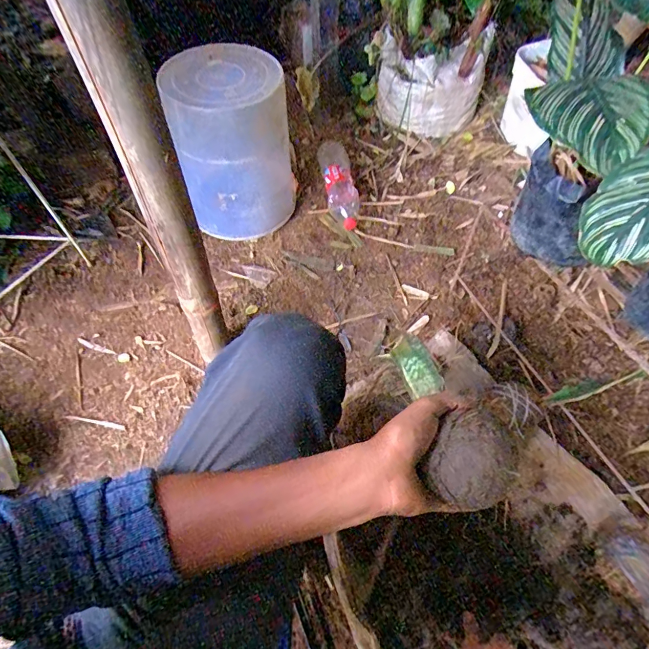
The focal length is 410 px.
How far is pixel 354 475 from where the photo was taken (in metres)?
0.308

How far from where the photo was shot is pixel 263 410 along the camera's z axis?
1.198ft

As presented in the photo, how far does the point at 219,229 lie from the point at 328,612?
0.870 meters

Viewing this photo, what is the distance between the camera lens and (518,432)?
0.727 meters

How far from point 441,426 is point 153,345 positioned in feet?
2.420

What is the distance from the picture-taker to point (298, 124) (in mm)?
1184

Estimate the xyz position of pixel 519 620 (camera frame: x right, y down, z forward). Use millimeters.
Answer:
(298, 451, 622)

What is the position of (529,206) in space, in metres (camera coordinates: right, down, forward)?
(0.305, -0.176, 0.607)

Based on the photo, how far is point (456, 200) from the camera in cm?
113.9

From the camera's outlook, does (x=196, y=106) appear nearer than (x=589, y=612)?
No

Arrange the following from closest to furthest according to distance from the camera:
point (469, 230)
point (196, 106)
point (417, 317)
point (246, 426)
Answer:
point (246, 426) → point (196, 106) → point (417, 317) → point (469, 230)

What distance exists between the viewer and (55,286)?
0.999 m

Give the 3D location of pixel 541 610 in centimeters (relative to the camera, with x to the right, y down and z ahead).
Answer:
(33.1, 43.7, 62.2)

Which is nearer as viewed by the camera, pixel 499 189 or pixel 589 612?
pixel 589 612

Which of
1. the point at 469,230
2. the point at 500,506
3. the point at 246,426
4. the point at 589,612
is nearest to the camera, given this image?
the point at 246,426

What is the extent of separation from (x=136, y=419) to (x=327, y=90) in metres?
1.015

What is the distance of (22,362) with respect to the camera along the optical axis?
0.892 m

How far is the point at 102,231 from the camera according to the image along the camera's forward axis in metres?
1.106

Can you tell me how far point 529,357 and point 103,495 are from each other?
2.718 ft

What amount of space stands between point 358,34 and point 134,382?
1.082 meters

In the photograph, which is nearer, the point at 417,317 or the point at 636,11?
the point at 636,11

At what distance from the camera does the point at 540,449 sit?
75.9cm

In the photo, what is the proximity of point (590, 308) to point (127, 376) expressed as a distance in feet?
3.438
